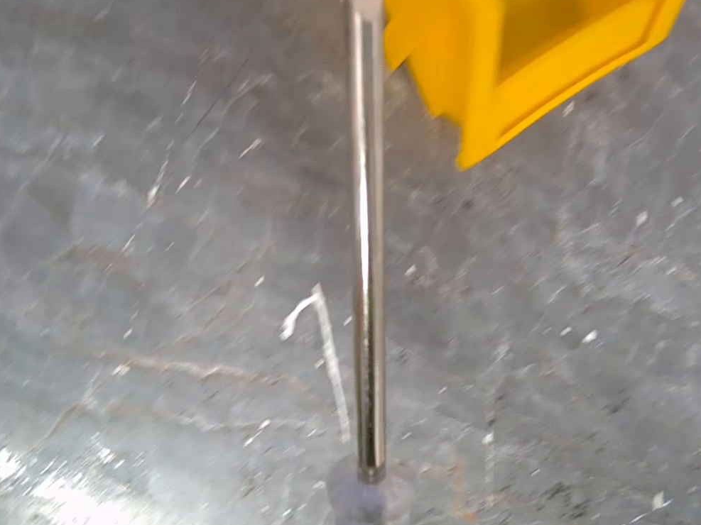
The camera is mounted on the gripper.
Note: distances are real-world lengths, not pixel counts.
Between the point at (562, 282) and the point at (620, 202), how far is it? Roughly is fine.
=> roughly 54 mm
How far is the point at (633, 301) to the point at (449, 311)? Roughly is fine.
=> roughly 114 mm
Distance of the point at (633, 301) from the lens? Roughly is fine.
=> roughly 260 mm
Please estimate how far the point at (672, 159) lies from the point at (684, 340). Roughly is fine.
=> roughly 99 mm
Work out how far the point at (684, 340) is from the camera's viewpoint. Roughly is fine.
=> roughly 268 mm
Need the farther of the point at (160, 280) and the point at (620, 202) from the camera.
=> the point at (620, 202)
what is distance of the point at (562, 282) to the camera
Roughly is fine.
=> roughly 249 mm
